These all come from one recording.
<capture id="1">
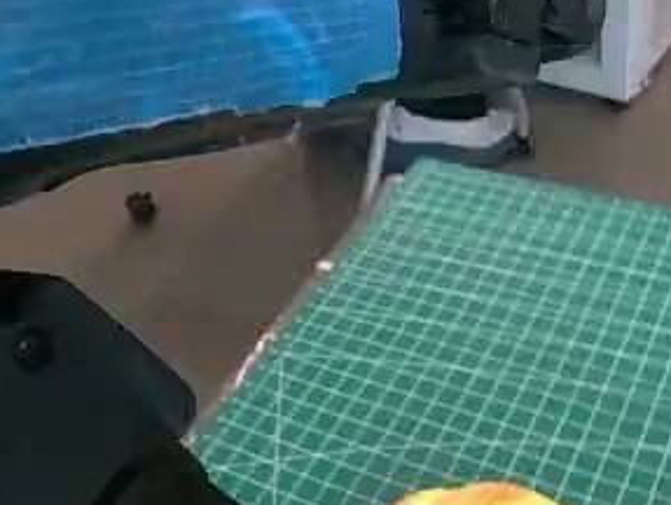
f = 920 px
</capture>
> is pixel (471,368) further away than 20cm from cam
yes
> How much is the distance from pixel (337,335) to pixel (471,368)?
6.0cm
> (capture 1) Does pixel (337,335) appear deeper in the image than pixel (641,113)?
no
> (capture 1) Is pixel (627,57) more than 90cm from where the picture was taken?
yes
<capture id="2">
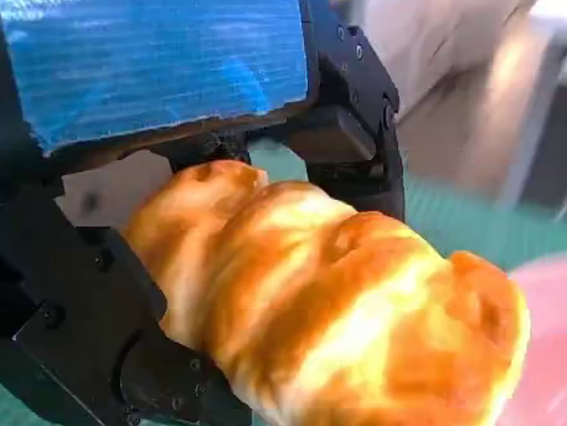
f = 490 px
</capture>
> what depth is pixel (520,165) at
143.8cm
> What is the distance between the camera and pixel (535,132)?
135.7cm
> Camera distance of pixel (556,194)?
139.8cm
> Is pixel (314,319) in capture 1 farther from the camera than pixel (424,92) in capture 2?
no
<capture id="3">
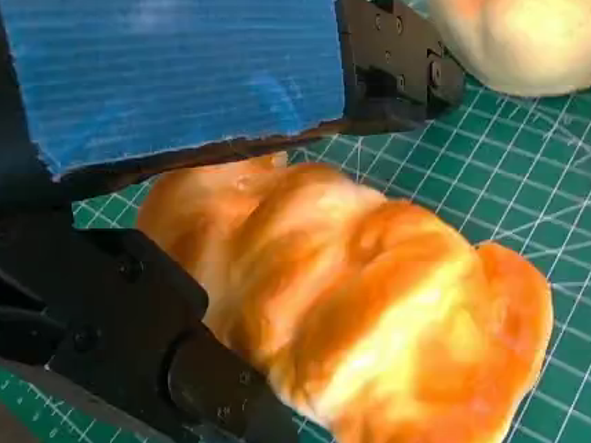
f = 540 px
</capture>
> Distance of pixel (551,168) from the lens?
16.3cm
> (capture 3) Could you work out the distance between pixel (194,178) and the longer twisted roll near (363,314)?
5.9cm
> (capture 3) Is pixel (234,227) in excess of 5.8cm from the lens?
yes
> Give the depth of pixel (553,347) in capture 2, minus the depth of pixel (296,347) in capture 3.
15.5cm
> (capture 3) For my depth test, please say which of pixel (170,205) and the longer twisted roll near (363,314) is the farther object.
pixel (170,205)
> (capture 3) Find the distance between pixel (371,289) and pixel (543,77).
9.6cm
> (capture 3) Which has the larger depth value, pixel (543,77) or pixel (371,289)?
pixel (543,77)
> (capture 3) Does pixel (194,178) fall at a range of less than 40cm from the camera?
yes
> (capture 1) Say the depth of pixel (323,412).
35.8cm
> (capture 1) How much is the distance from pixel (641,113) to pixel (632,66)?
9.0cm
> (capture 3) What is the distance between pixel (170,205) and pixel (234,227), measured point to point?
2.0cm
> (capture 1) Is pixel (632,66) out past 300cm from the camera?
no
